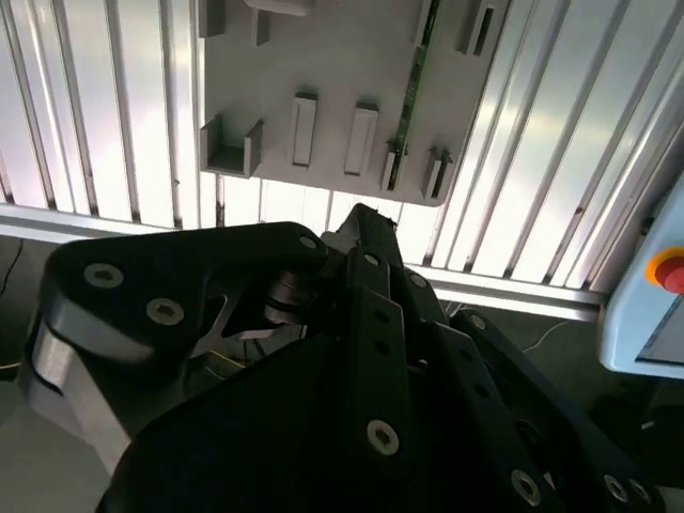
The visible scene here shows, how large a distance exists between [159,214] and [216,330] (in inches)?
12.98

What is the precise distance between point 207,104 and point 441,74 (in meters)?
0.181

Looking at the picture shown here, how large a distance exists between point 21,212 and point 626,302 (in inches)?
22.07

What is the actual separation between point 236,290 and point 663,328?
1.421ft

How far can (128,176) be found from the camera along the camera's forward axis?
1.237 feet

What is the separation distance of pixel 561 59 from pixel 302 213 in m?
0.236

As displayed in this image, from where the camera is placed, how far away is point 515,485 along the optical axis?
66mm

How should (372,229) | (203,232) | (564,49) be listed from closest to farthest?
(203,232) < (372,229) < (564,49)

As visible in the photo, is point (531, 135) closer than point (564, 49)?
No

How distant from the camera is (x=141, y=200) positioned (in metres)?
0.387

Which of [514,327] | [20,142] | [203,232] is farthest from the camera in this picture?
[514,327]

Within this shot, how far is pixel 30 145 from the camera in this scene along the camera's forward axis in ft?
1.192

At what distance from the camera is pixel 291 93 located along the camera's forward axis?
1.060ft

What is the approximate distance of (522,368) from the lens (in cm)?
10.9

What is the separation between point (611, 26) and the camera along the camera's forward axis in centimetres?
29.5

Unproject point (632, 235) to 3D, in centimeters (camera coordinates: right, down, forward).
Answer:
(26.3, -1.6, 37.8)

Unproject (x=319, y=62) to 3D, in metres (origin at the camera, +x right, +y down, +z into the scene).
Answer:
(-0.016, -0.141, 0.311)

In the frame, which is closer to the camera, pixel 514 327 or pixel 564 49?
pixel 564 49

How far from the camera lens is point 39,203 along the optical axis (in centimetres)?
39.3

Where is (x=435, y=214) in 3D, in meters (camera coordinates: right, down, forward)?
(0.085, -0.035, 0.380)

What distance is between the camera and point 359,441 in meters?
0.063

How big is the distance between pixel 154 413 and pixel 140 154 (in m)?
0.345
